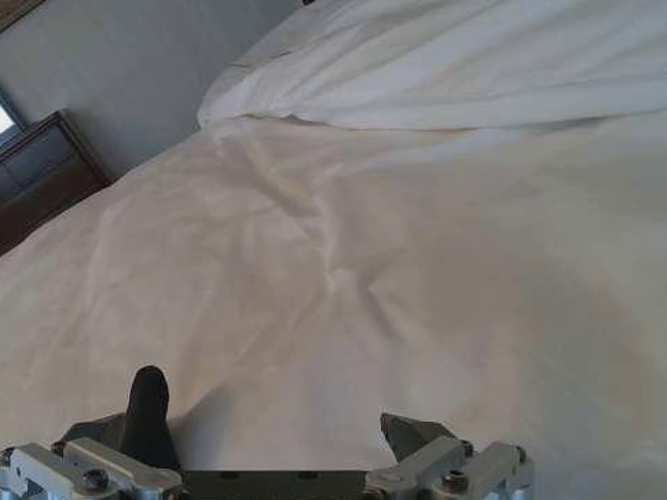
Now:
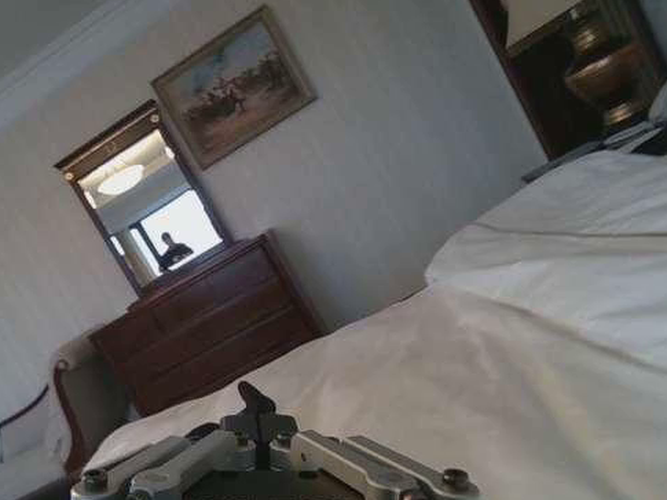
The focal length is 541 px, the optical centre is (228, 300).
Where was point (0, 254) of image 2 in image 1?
out of view
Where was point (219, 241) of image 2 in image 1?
[12, 124]
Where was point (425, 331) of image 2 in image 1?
[187, 151]
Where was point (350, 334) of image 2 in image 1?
[133, 173]
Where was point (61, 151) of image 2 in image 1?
out of view
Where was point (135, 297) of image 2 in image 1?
out of view
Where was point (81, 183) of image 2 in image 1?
out of view
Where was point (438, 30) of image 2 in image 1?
out of view
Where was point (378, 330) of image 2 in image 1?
[155, 162]
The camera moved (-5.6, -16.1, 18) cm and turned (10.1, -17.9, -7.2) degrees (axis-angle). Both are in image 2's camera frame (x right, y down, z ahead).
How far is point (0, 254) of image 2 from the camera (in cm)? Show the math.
Same point in image 1: out of view, so can't triangulate
Estimated depth ≈ 356.4 cm
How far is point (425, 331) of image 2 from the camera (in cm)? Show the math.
Same point in image 1: (187, 151)
Lens distortion: small
With the camera's turn undone = (187, 151) rotated by (-10.1, 17.9, 7.2) degrees = (370, 254)
Disparity in y = 254 − 331 = -77 px
Pixels from centre = 254 − 300 = -46 px
Depth = (focal length × move down − pixels from centre × move ahead) ÷ disparity = (541 × (-16.1) − (-46) × 18) ÷ (-77) = (-8710.1 − (-828)) ÷ (-77) = -7882.1 ÷ (-77) = 102.4 cm
